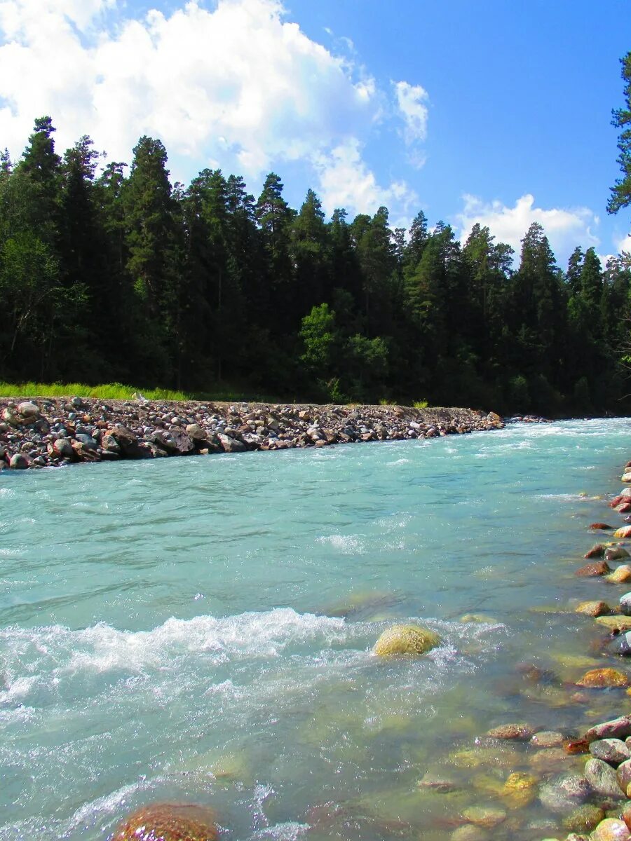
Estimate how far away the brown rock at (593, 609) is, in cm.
568.0
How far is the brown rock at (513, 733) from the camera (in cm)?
375.7
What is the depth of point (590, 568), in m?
6.863
